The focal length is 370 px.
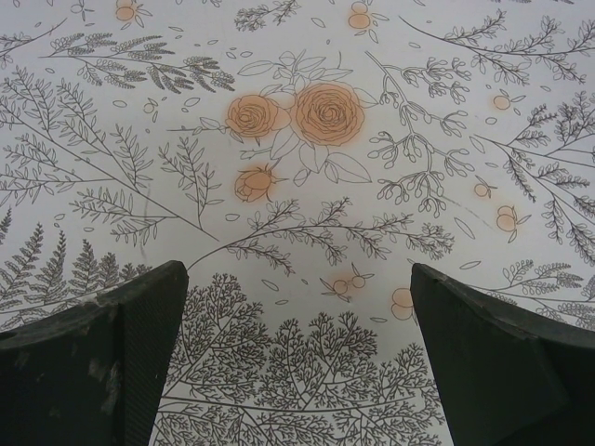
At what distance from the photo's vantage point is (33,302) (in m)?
0.172

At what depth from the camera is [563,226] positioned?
0.597ft

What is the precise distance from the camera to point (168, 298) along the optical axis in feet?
0.419

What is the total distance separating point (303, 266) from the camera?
17.7 cm

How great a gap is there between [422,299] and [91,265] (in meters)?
0.153

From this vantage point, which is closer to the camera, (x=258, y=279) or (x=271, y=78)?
(x=258, y=279)

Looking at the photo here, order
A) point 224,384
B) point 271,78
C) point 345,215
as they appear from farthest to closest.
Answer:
1. point 271,78
2. point 345,215
3. point 224,384

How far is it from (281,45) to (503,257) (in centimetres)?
16.7

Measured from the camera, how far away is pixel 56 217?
183mm

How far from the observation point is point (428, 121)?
19.7 cm

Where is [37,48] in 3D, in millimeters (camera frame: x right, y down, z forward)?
(-149, -102, 210)

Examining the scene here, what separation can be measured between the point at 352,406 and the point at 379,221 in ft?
0.285

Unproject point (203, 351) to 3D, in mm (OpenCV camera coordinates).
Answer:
(-42, 59, 166)

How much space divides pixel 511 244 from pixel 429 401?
8.6cm

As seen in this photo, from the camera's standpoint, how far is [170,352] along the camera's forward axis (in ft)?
0.433

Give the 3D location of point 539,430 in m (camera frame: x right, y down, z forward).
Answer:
(0.047, 0.040, 0.070)

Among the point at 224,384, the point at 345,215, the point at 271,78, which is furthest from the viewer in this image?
the point at 271,78

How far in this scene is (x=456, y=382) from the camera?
0.347 feet

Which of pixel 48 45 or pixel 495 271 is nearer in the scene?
pixel 495 271

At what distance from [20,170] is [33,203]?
0.067 feet

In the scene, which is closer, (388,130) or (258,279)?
(258,279)

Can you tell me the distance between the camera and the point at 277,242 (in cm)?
18.0

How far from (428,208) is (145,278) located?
0.136 m
